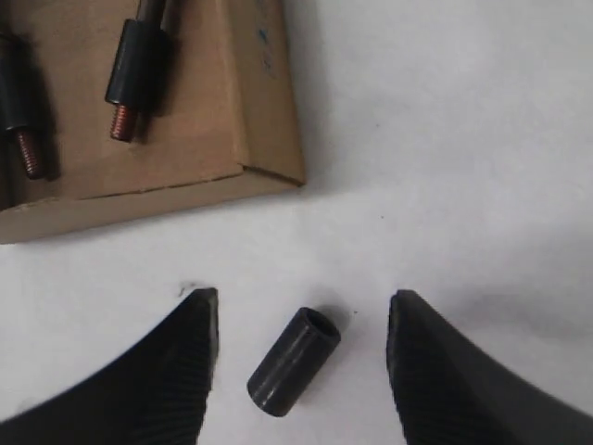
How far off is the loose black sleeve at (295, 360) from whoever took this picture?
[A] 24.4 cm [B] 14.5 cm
[B] 14.5 cm
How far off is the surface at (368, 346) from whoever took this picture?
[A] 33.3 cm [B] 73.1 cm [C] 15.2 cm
[C] 15.2 cm
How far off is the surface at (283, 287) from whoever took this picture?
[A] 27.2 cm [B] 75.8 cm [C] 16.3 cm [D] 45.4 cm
[C] 16.3 cm
